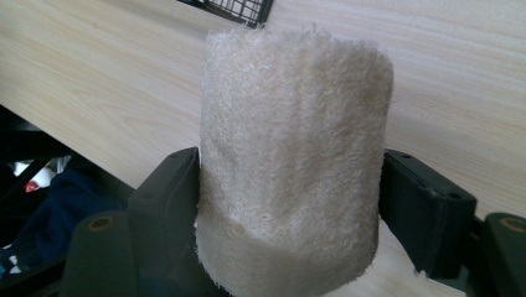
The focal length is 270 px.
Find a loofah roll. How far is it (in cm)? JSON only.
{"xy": [298, 84], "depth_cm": 6.4}
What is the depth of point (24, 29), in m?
0.318
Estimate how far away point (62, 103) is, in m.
0.318
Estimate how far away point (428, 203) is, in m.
0.070
